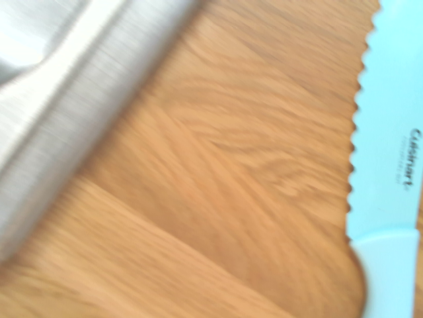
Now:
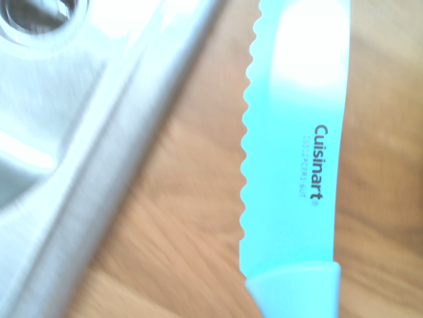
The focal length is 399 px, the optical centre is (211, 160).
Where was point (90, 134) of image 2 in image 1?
[92, 17]
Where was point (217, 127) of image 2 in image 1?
[252, 28]
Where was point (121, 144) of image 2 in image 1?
[131, 35]
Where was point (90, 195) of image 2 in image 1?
[87, 95]
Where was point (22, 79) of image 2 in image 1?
out of view
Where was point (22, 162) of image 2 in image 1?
[3, 43]
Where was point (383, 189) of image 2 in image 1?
out of view
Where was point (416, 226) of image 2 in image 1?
out of view
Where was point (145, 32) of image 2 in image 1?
out of view
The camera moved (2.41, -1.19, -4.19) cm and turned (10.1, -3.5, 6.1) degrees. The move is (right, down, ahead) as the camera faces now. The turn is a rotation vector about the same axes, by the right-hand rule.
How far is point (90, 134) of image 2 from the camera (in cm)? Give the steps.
Match in image 1: (92, 17)
Lens distortion: small
With the camera's turn undone = (92, 17) rotated by (-10.1, 3.5, -6.1) degrees = (113, 105)
Parallax in y = 105 - 134 = -29 px
Pixels from centre = 105 - 160 = -55 px
Depth = (focal length * move down - pixels from centre * move ahead) / parallax = (399 * (-1.19) - (-55) * (-4.19)) / (-29) = (-474.81 - 230.45) / (-29) = -705.26 / (-29) = 24.3 cm
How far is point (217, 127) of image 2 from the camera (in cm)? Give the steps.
Match in image 1: (252, 28)
Lens distortion: small
With the camera's turn undone = (252, 28) rotated by (-10.1, 3.5, -6.1) degrees = (264, 97)
Parallax in x = 264 - 217 = 47 px
Pixels from centre = 264 - 211 = 53 px
Depth = (focal length * move right - pixels from centre * move ahead) / parallax = (399 * 2.41 - 53 * (-4.19)) / 47 = (961.59 - (-222.07)) / 47 = 1183.66 / 47 = 25.2 cm
